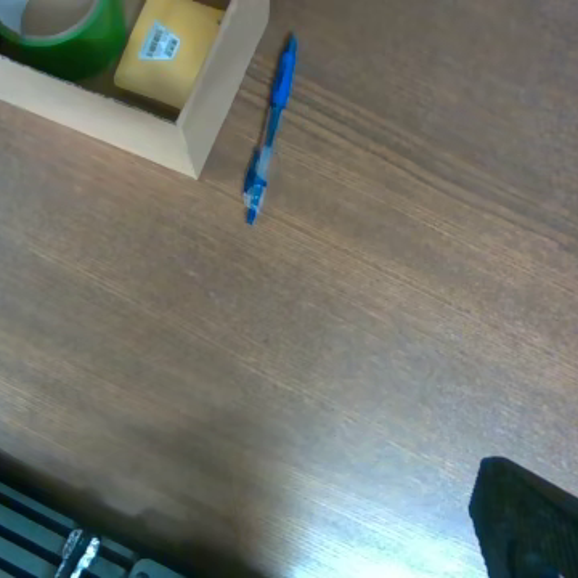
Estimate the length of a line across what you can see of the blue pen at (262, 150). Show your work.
True size ≈ 14.4 cm
Endpoints: (245, 221), (292, 36)
Size in the image = √((292 − 245)² + (221 − 36)²) = 191 px
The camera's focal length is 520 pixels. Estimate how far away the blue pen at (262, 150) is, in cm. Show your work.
Distance from the camera = focal length × true size ÷ size in the image = 520 × 14.4 ÷ 191 = 39.2 cm
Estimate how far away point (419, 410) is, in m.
0.369
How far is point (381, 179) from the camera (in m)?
0.382
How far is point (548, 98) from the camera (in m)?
0.381
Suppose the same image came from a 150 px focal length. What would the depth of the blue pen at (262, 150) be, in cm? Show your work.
Distance from the camera = focal length × true size ÷ size in the image = 150 × 14.4 ÷ 191 = 11.3 cm
